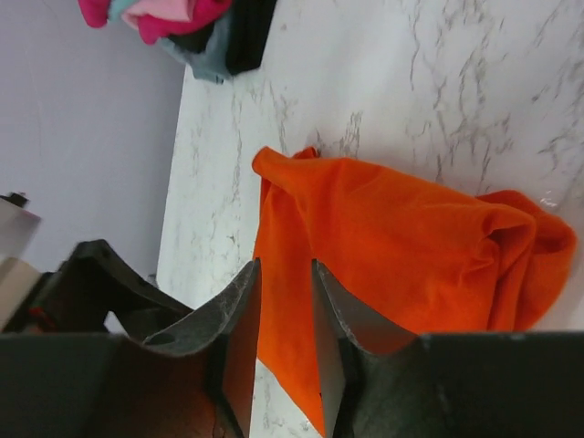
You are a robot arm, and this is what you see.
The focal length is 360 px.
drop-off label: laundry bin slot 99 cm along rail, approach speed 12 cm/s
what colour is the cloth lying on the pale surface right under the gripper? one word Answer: Orange
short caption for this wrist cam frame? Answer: Gripper above crumpled fabric
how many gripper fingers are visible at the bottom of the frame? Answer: Two
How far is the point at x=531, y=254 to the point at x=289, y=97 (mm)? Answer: About 258 mm
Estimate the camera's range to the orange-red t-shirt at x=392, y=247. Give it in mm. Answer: About 204 mm
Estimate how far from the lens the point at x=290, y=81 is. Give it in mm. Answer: About 349 mm
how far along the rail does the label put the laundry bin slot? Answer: 99 cm
